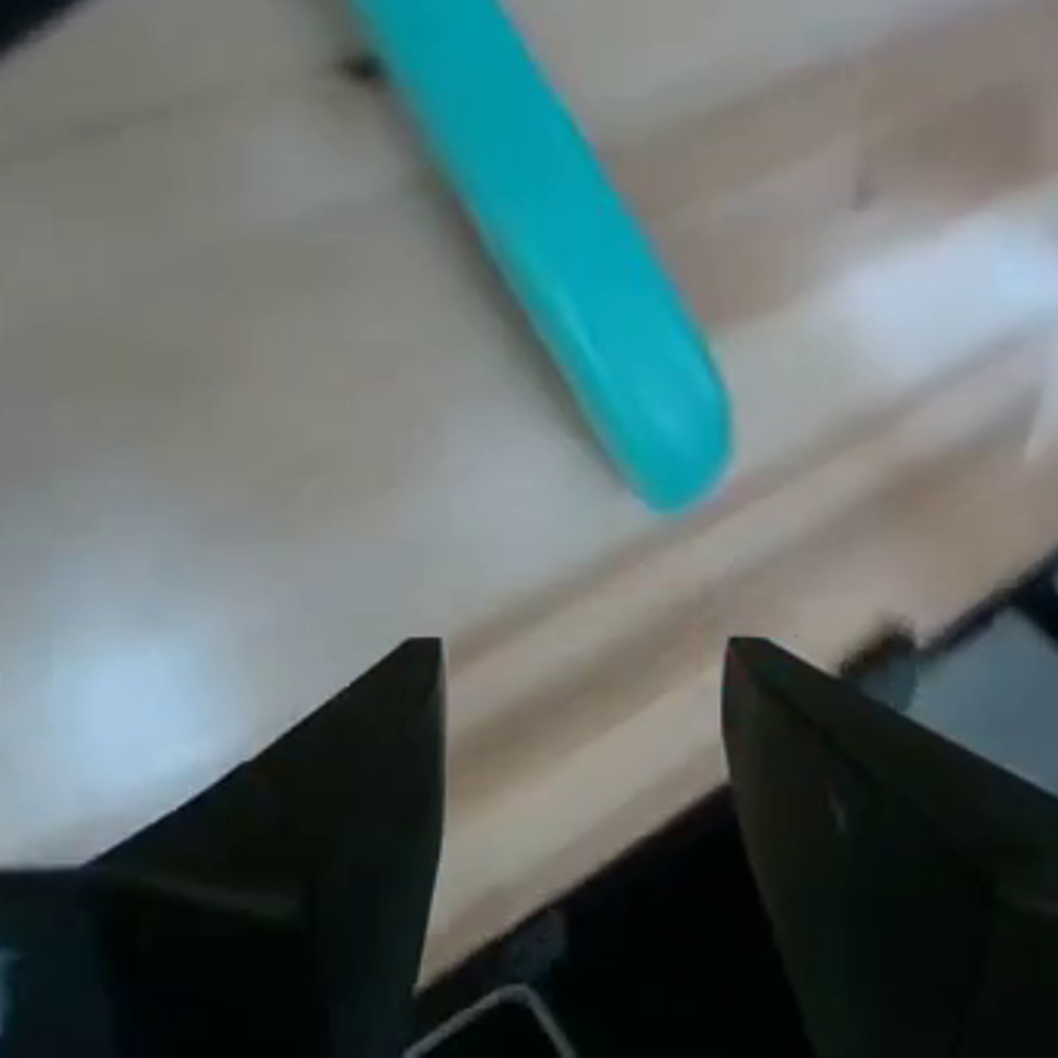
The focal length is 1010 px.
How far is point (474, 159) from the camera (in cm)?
11.3
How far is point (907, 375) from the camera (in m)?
0.21
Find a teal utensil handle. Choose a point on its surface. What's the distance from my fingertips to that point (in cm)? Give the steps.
Where the fingertips would meet: pixel (599, 687), depth ≈ 11.0 cm
Teal utensil handle: pixel (555, 224), depth ≈ 12.2 cm
Forward = object depth - fingertip depth = 12.2 - 11.0 = 1.2 cm
Right of the fingertips ≈ -0.4 cm
Down from the fingertips ≈ -5.4 cm
Distance = sqrt(forward^2 + right^2 + down^2) = sqrt(1.2^2 + (-0.4)^2 + (-5.4)^2) = 5.5 cm
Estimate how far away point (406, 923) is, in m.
0.08
